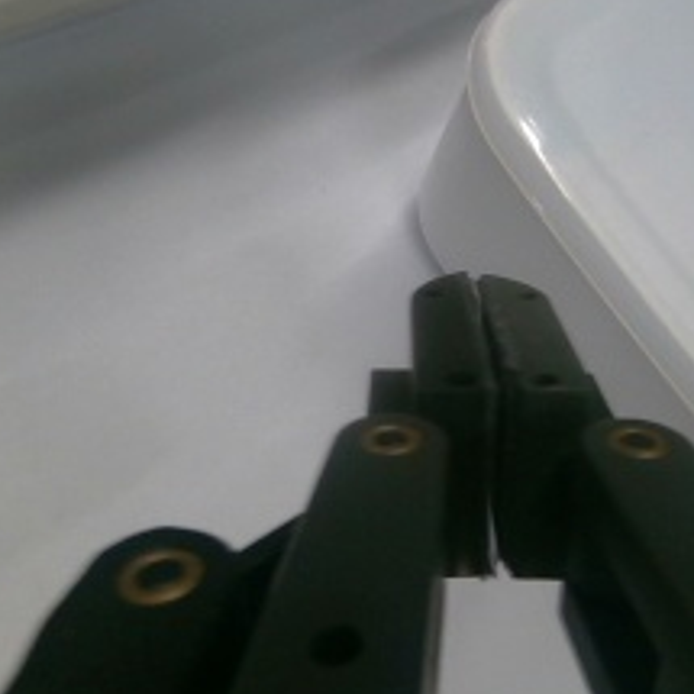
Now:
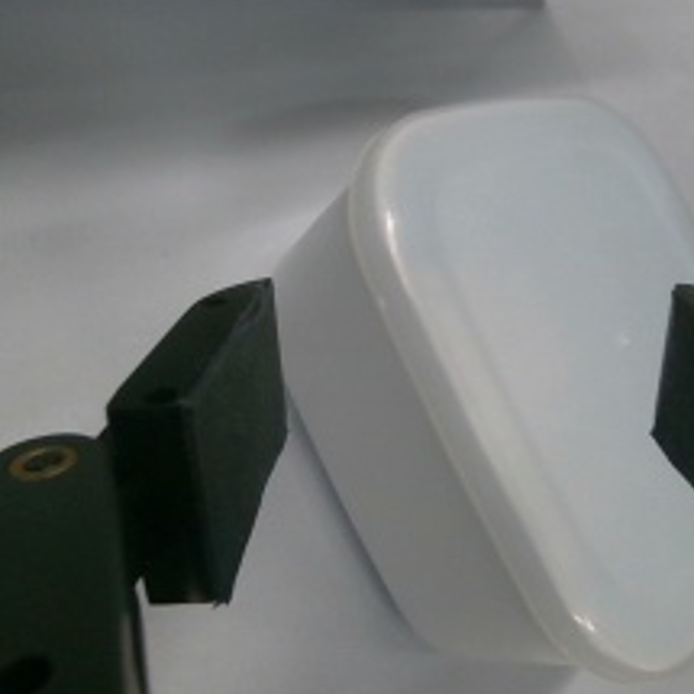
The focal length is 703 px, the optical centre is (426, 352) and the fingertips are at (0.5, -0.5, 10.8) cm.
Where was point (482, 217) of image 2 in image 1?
[607, 79]
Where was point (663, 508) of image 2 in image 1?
out of view
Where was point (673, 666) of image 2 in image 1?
out of view
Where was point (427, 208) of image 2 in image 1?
[548, 84]
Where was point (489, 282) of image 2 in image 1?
[627, 142]
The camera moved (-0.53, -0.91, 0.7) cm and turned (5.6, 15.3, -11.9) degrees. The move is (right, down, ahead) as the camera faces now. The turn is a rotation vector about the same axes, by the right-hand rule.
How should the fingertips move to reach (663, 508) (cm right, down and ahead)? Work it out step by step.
Match in image 1: out of view, so can't triangulate
Depth: about 15.2 cm
Right of the camera = (x - centre x) * depth / focal length = (663 - 426) * 15.2 / 703 = 5.1 cm
Down from the camera = (y - centre y) * depth / focal length = (508 - 352) * 15.2 / 703 = 3.4 cm
Offset = (right, down, depth) - fingertips = (5.1, 3.4, 15.2) - (0.5, -0.5, 10.8) = (4.6, 3.9, 4.4) cm
Is that point where the fingertips would close? no
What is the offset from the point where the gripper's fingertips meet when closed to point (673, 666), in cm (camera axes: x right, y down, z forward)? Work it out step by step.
Match in image 1: out of view, so can't triangulate
Depth: about 13.5 cm
Right of the camera = (x - centre x) * depth / focal length = (673 - 426) * 13.5 / 703 = 4.7 cm
Down from the camera = (y - centre y) * depth / focal length = (666 - 352) * 13.5 / 703 = 6.0 cm
Offset = (right, down, depth) - fingertips = (4.7, 6.0, 13.5) - (0.5, -0.5, 10.8) = (4.2, 6.5, 2.7) cm
Is that point where the fingertips would close? no
